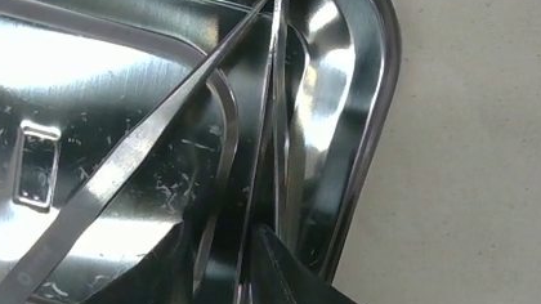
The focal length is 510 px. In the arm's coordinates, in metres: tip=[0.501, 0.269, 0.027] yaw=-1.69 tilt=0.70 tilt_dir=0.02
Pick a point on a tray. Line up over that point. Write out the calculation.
Tray: at (1, 12)
Spot straight below the gripper: (220, 236)
Error right in the image ~ -0.061 m
Error up in the image ~ 0.064 m
Image right, in the arm's axes = (cos(yaw), sin(yaw)) = (cos(-1.69), sin(-1.69)) = (-0.119, -0.993)
Image up, in the arm's axes = (-sin(yaw), cos(yaw)) = (0.993, -0.119)
Move = error right * image right + error up * image up = -0.061 * (-0.119, -0.993) + 0.064 * (0.993, -0.119) = (0.071, 0.053) m
Goal = tip + move = (0.501, 0.269) + (0.071, 0.053) = (0.572, 0.322) m
Length of the move = sqrt(0.071**2 + 0.053**2) = 0.089 m
Lined up already (within 0.02 m)? 0.089 >= 0.02, so no
